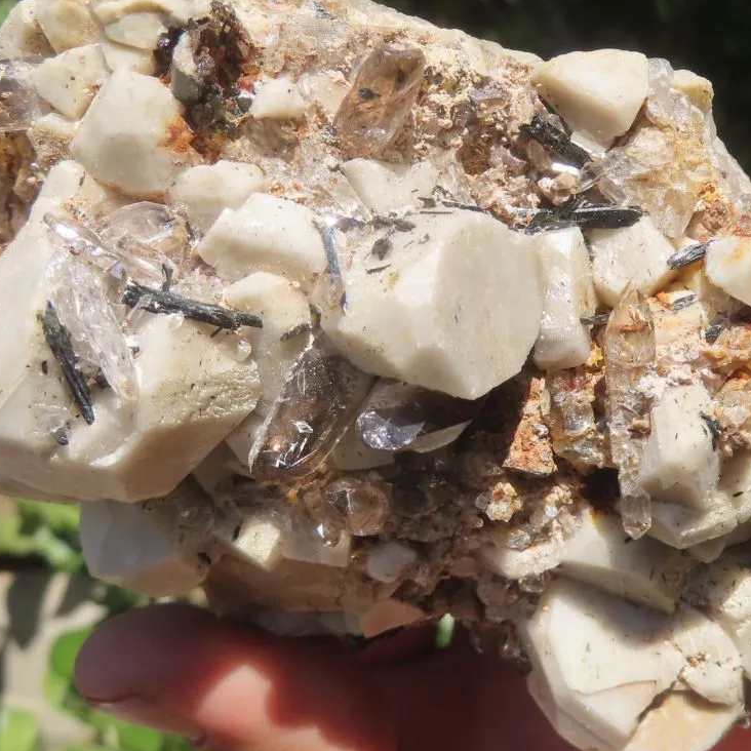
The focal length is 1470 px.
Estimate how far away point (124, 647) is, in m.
0.23
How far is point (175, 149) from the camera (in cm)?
19.6
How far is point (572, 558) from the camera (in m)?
0.21
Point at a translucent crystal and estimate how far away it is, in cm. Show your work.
Position in the image: (630, 402)
Edges: (628, 292), (630, 537)
Apparent span = sqrt((630 - 628)^2 + (537 - 292)^2) = 245 px
True span: about 3.2 cm
Depth = focal length * true span / apparent span = 1470 * 3.2 / 245 = 19.2 cm
